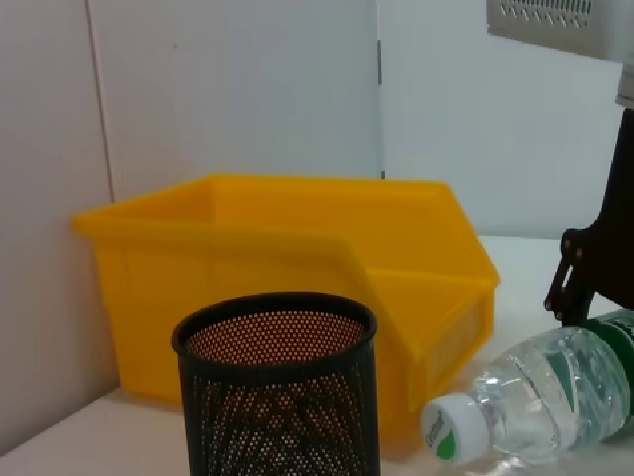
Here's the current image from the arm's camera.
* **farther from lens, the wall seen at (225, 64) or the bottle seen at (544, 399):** The wall.
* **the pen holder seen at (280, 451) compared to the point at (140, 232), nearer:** The pen holder seen at (280, 451).
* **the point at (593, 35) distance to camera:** 12.9 in.
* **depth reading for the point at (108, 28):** 20.4 in.
